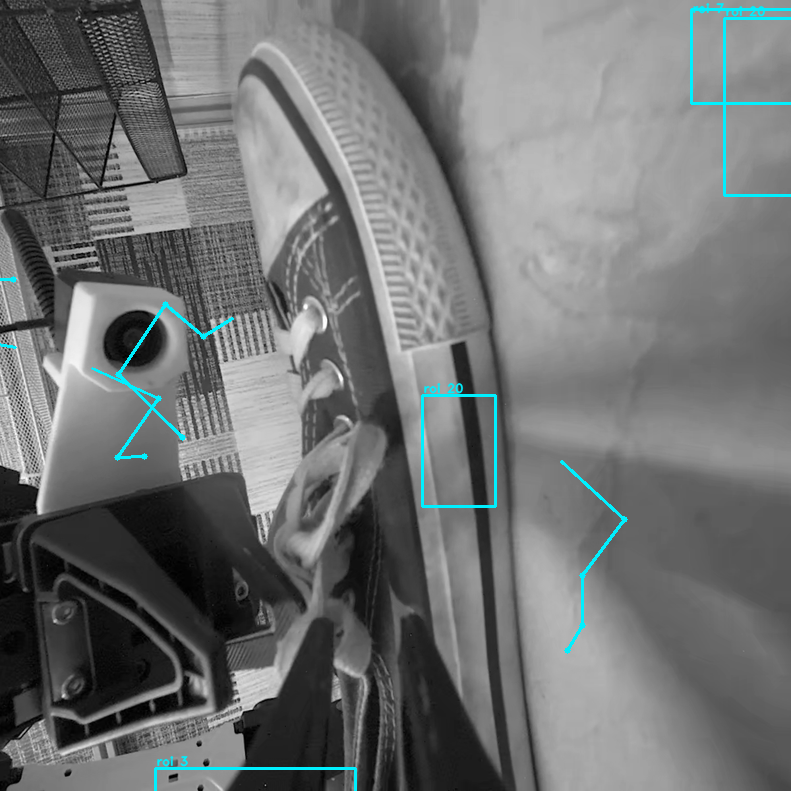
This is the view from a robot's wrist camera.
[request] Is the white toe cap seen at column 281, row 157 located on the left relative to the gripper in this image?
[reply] yes
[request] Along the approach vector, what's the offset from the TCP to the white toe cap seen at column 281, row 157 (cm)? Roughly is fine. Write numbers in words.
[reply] six centimetres
